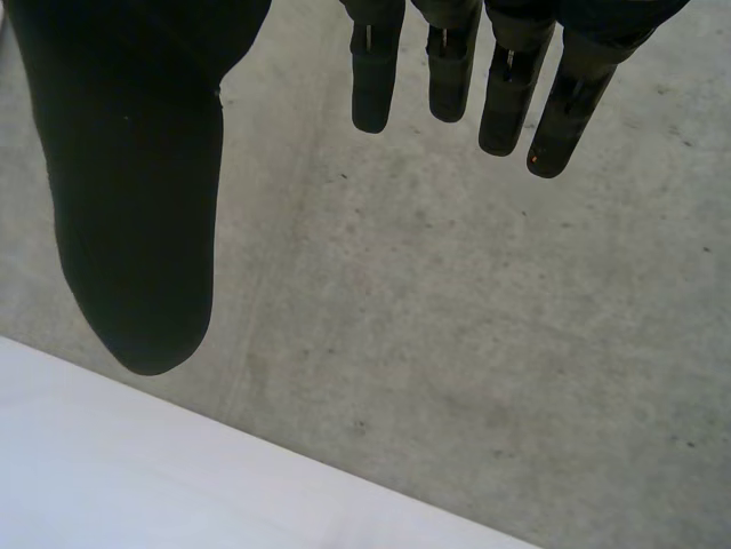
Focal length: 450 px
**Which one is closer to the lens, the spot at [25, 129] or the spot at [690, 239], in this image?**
spot at [690, 239]

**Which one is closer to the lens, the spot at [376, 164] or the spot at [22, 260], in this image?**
spot at [376, 164]

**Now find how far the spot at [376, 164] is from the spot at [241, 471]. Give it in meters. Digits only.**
0.465

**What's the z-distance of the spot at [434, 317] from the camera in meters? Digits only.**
0.653

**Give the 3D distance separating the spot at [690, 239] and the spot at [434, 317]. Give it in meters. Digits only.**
0.350

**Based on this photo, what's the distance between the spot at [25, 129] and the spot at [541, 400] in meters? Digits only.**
0.939

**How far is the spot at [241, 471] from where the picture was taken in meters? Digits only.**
0.595

